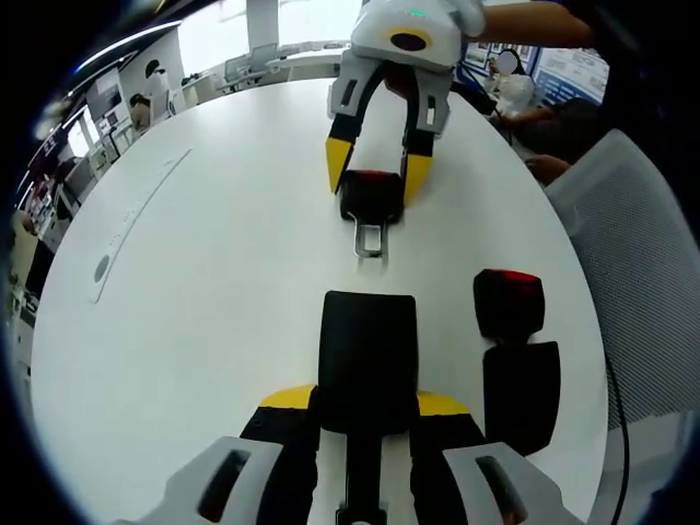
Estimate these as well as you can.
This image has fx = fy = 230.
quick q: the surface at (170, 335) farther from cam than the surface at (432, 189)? No.
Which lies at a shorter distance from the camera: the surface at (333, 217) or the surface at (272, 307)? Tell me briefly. The surface at (272, 307) is nearer.
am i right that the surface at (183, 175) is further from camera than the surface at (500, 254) Yes.
